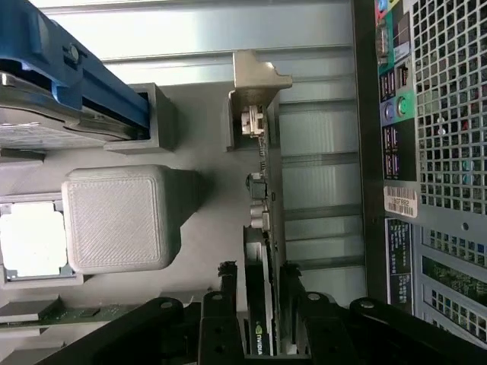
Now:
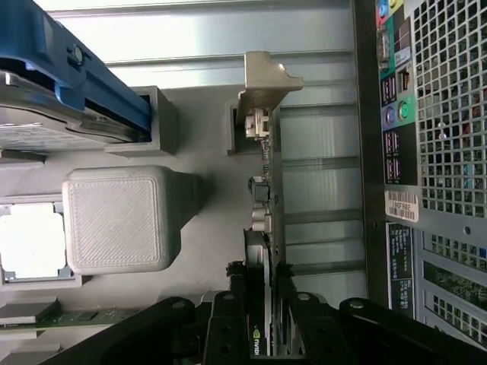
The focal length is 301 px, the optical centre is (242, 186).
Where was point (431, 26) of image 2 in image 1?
[430, 20]
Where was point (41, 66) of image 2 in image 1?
[37, 66]
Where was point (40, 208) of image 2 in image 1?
[40, 207]
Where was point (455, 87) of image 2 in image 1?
[454, 82]
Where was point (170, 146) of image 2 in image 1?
[169, 143]
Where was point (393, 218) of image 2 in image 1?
[392, 214]
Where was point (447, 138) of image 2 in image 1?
[445, 133]
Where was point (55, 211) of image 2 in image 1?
[55, 210]
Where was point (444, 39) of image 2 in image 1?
[443, 34]
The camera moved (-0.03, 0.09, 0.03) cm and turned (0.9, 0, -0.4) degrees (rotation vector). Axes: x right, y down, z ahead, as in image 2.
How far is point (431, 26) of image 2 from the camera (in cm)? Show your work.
Same point in image 1: (430, 20)
Lens distortion: small
Without the rotation = (430, 20) rotated by (-0.9, 0, 0.4) degrees = (430, 27)
Shift in x = 430 - 431 = -1 px, too small to triangulate
Depth ≈ 15.4 cm
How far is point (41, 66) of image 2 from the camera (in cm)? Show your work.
Same point in image 1: (37, 66)
Lens distortion: small
Without the rotation = (37, 66) rotated by (-0.9, 0, 0.4) degrees = (39, 70)
Shift in y = 70 - 66 = 4 px, too small to triangulate
Depth ≈ 7.3 cm
